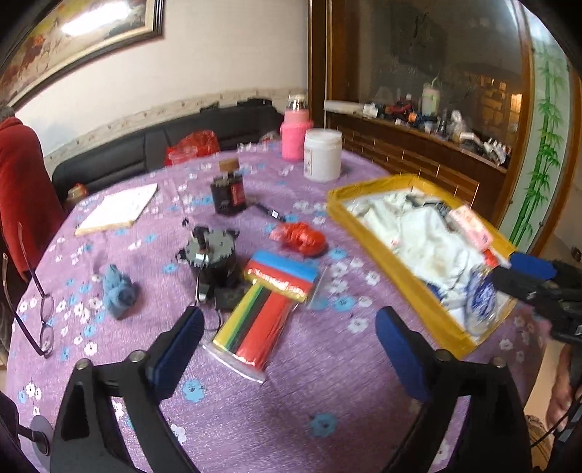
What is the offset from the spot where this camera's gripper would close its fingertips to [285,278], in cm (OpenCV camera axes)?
(-0.5, 0.4, 11.3)

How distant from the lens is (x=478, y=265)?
200 mm

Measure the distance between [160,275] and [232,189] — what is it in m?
0.178

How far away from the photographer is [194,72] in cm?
118.7

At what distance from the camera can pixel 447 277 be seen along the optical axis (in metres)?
0.210

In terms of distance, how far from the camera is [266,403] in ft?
0.502

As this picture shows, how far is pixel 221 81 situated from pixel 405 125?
1346mm

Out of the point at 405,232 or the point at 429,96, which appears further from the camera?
the point at 429,96

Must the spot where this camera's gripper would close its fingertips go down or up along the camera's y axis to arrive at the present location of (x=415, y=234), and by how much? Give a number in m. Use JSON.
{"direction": "up", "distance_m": 0.048}

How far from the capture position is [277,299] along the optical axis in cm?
22.0

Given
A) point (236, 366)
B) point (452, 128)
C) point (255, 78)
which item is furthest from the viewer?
point (255, 78)

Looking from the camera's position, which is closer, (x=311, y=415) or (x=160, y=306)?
(x=311, y=415)

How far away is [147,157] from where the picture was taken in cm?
115.9

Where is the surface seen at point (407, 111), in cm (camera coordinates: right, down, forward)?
(61.8, -69.9, 90.9)

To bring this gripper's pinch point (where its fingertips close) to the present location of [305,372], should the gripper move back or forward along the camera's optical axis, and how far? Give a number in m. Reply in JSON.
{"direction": "forward", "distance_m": 0.046}

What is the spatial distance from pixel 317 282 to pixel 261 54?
1.926m

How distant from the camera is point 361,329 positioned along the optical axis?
8.28 inches

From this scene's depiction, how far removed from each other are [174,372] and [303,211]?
1.123 feet

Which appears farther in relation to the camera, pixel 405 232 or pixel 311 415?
pixel 405 232

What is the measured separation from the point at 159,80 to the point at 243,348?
5.921ft

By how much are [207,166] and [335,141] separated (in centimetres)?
36.5

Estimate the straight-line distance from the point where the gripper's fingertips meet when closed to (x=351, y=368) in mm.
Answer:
108

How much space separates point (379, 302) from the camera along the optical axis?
237 millimetres

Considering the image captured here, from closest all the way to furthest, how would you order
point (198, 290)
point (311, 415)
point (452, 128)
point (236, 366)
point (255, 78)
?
point (311, 415) → point (236, 366) → point (198, 290) → point (452, 128) → point (255, 78)

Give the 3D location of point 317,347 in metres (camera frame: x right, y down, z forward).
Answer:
(0.025, 0.099, 0.197)

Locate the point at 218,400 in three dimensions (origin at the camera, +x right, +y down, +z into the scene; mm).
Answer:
(-62, 134, 150)

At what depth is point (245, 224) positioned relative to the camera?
35.4cm
